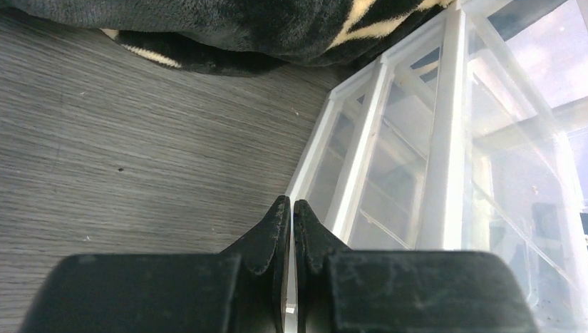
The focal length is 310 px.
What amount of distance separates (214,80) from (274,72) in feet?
0.208

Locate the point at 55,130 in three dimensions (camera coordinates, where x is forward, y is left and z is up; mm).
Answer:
(169, 132, 20)

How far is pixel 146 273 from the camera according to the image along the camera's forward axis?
32mm

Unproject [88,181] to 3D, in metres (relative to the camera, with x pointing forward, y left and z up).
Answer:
(0.171, 0.115, -0.008)

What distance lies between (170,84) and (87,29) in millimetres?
58

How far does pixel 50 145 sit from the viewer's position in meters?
0.166

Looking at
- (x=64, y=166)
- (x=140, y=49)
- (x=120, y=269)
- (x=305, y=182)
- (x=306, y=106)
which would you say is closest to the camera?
(x=120, y=269)

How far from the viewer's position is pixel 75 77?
0.183 metres

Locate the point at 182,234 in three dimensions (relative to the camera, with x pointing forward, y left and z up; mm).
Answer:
(192, 70, -42)

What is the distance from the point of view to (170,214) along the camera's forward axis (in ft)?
0.629

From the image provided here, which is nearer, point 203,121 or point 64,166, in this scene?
point 64,166

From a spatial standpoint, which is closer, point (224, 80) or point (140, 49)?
point (140, 49)

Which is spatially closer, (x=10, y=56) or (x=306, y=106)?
(x=10, y=56)

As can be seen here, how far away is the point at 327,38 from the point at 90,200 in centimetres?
17.6

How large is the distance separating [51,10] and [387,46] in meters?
0.234

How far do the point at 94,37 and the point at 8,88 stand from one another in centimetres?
5.8

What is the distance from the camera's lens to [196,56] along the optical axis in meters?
0.224

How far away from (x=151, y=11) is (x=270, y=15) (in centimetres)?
6.1

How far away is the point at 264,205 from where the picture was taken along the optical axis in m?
0.234

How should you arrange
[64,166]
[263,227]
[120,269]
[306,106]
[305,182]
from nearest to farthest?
[120,269] < [263,227] < [64,166] < [305,182] < [306,106]

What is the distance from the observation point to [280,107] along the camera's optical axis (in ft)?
0.898

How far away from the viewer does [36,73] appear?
17.2 centimetres

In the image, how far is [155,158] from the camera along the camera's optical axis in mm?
197
